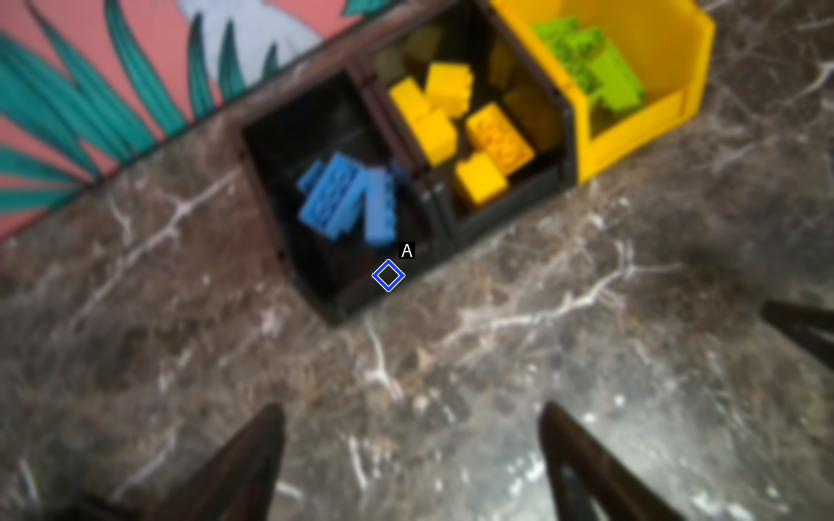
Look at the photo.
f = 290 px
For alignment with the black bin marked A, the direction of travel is left.
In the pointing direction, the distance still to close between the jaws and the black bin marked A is 0.146 metres.
